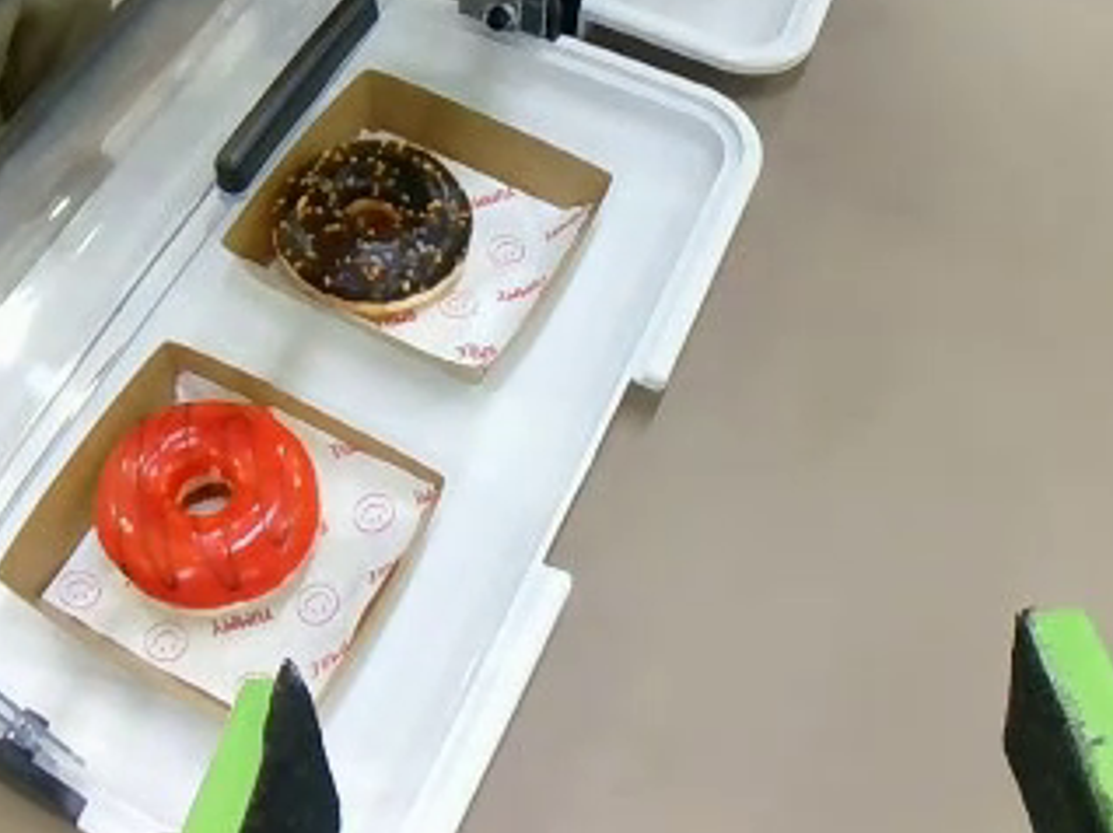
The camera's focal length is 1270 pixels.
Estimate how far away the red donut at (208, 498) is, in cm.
52.1
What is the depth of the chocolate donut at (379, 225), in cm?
61.8
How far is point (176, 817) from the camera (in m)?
0.435
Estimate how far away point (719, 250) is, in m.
0.598
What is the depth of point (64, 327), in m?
0.379
